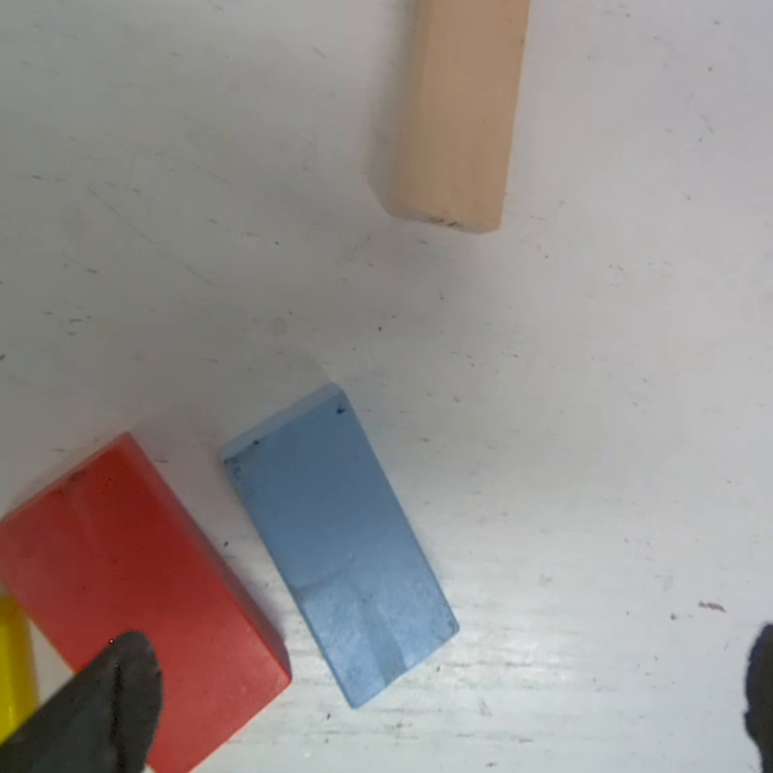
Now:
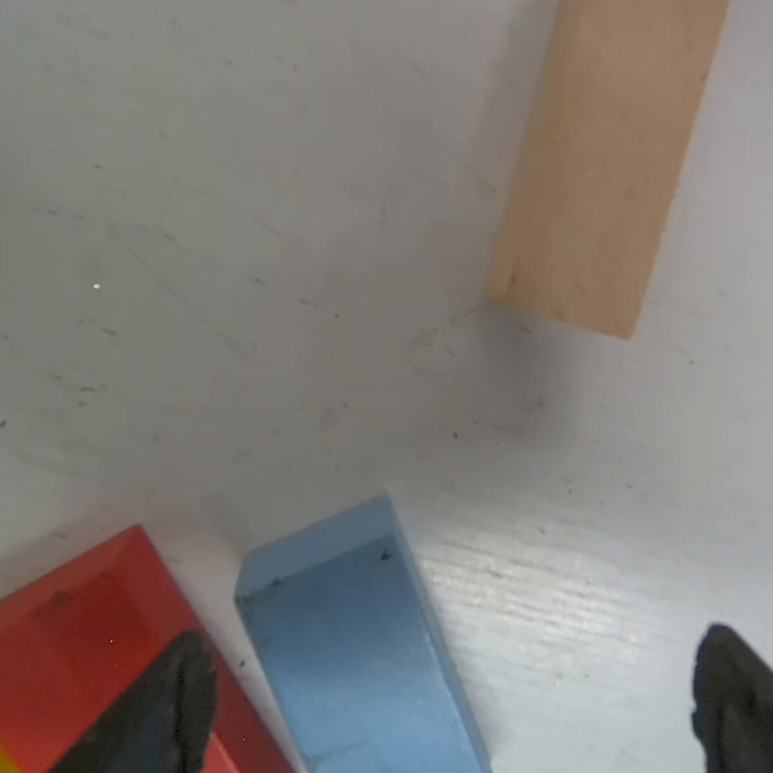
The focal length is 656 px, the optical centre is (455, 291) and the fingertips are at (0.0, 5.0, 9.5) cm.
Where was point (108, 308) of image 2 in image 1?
[89, 252]
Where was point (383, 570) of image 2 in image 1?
[341, 423]
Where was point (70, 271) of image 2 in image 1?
[54, 224]
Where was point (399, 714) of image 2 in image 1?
[365, 544]
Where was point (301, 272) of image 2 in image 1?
[246, 211]
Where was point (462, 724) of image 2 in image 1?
[416, 542]
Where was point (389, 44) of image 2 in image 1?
[296, 36]
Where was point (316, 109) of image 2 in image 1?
[246, 86]
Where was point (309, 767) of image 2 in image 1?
[297, 598]
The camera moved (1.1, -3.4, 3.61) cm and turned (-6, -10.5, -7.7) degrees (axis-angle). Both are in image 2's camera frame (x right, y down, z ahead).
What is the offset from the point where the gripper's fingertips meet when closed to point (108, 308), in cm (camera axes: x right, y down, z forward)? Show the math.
In image 1: (89, 252)
Lens distortion: small
With the camera's turn undone = (89, 252) rotated by (6, 10.5, 7.7) degrees = (241, 150)
Disparity in y = 150 - 308 = -158 px
Pixels from centre = 150 - 291 = -141 px
Depth = (focal length × move down - pixels from centre × move ahead) / disparity = (656 × (-3.4) - (-141) × 3.61) / (-158) = (-2230.4 - (-509.01)) / (-158) = -1721.39 / (-158) = 10.9 cm
Right of the camera = (x - centre x) × depth / focal length = (108 - 455) × 10.9 / 656 = -5.8 cm
Down from the camera = (y - centre y) × depth / focal length = (308 - 291) × 10.9 / 656 = 0.3 cm
From the fingertips = (right, down, depth) - fingertips = (-5.8, 0.3, 10.9) - (0.0, 5.0, 9.5) = (-5.8, -4.7, 1.4) cm
Between the fingers? no
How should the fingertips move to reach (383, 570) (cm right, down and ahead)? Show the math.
In image 1: (341, 423)
Lens distortion: small
With the camera's turn undone = (341, 423) rotated by (6, 10.5, 7.7) degrees = (451, 343)
Disparity in y = 343 - 570 = -227 px
Pixels from centre = 343 - 291 = 52 px
Depth = (focal length × move down - pixels from centre × move ahead) / disparity = (656 × (-3.4) - 52 × 3.61) / (-227) = (-2230.4 - 187.72) / (-227) = -2418.12 / (-227) = 10.7 cm
Right of the camera ≈ -1.2 cm
Down from the camera ≈ 4.3 cm
From the fingertips = (right, down, depth) - fingertips = (-1.2, 4.3, 10.7) - (0.0, 5.0, 9.5) = (-1.2, -0.7, 1.2) cm
Between the fingers? maybe
